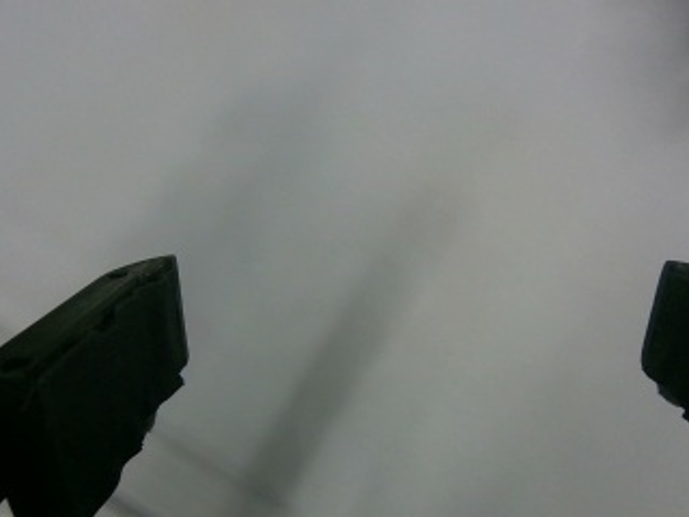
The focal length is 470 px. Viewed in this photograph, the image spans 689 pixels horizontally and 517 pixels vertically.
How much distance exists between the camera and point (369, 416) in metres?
0.213

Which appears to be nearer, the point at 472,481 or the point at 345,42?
the point at 472,481

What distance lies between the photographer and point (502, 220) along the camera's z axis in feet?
0.762

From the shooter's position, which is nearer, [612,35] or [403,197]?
[403,197]

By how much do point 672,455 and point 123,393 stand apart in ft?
0.809

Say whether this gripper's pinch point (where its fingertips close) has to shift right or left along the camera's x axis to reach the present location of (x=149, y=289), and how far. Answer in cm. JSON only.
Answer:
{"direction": "left", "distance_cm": 4.8}

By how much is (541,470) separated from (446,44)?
0.221m

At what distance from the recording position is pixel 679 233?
23.3 cm

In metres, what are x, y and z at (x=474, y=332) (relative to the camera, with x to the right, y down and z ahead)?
(0.063, 0.036, 0.221)

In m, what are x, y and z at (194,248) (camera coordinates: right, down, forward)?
(-0.071, -0.005, 0.227)

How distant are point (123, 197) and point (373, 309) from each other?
0.433ft

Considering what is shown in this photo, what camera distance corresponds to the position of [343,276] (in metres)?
0.226

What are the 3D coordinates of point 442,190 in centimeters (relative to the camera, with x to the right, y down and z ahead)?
(5.0, -3.4, 23.5)

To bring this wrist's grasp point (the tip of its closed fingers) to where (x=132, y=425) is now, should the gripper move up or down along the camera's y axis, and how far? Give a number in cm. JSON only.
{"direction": "down", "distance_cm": 1.9}

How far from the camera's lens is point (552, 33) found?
0.830ft

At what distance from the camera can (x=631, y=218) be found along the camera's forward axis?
234mm

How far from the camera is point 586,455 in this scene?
0.212 metres

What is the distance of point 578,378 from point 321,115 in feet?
0.597

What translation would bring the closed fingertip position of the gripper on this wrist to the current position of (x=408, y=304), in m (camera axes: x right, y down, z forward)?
(0.015, 0.015, 0.111)

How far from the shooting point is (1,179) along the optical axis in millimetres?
232

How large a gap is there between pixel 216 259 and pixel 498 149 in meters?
0.153

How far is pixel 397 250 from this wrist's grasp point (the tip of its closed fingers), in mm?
117

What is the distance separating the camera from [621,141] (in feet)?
0.793

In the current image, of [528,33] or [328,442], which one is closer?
[328,442]

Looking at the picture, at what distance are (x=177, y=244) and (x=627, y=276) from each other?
22.3 cm
